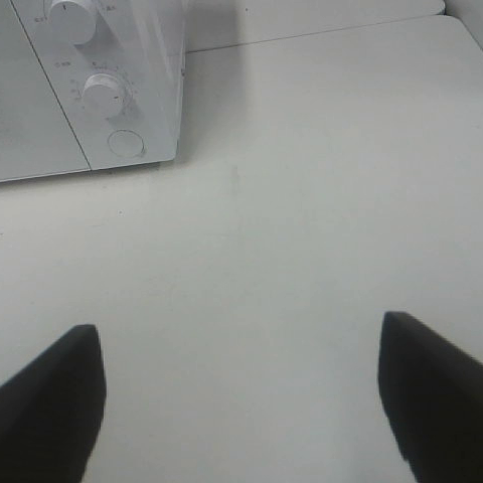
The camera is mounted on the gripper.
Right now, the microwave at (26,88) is 40.3 cm from the gripper tips.
